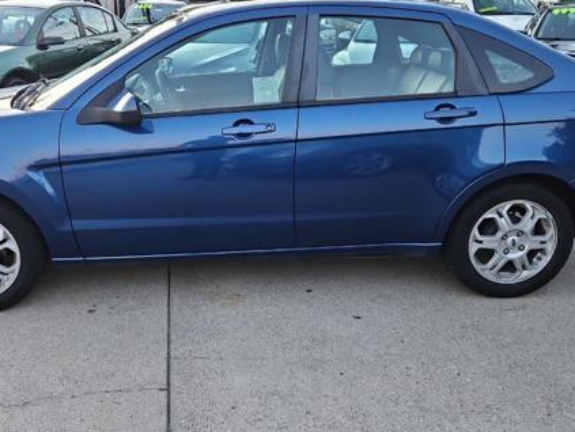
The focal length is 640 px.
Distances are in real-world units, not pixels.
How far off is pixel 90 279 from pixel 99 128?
1.09 m

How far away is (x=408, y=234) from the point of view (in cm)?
367

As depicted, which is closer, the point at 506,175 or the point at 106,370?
the point at 106,370

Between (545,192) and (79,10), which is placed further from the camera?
(79,10)

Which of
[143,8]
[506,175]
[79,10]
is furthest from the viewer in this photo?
[143,8]

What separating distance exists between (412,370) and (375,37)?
180cm

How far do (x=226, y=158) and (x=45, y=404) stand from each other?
1.45m

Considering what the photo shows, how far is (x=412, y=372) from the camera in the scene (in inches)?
122

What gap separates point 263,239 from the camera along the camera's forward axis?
3.55 metres

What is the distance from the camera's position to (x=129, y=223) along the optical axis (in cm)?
339

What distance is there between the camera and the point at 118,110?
316 centimetres

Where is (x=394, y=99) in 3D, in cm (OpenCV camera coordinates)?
(57, -62, 348)

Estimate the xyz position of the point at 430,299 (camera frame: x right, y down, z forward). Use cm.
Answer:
(82, 48, 382)

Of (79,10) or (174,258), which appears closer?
(174,258)

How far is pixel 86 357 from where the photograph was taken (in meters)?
3.11

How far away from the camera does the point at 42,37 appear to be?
7.91 metres

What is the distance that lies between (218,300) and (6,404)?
1288mm

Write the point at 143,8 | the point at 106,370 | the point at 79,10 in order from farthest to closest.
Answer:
the point at 143,8, the point at 79,10, the point at 106,370

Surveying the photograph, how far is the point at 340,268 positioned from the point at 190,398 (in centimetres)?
161

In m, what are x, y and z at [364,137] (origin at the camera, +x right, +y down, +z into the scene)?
(0.41, -0.41, 3.41)

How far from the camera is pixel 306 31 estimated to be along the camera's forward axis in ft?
11.3

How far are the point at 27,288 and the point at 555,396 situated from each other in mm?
2689

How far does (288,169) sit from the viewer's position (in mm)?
3386
